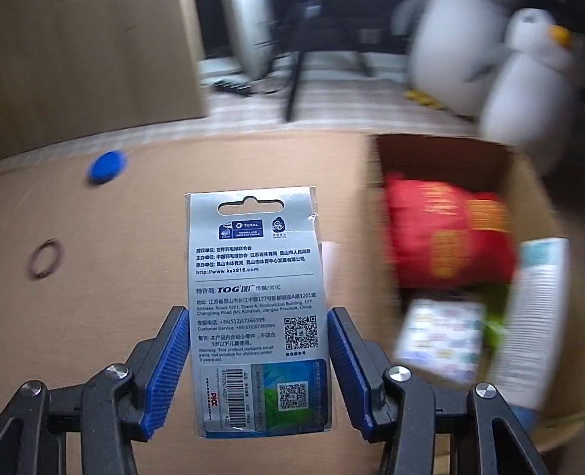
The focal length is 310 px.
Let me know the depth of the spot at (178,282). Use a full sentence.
The range from the camera to the spot at (178,282) is 25.2 centimetres.
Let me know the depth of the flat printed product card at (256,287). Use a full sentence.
The range from the camera to the flat printed product card at (256,287) is 12.1 centimetres.
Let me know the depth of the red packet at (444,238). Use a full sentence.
The range from the camera to the red packet at (444,238) is 20.1 centimetres.
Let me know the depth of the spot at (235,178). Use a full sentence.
The range from the camera to the spot at (235,178) is 31.8 centimetres.
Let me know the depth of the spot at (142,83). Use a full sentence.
The range from the camera to the spot at (142,83) is 35.2 centimetres.
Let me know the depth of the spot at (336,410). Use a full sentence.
The range from the camera to the spot at (336,410) is 19.1 centimetres.
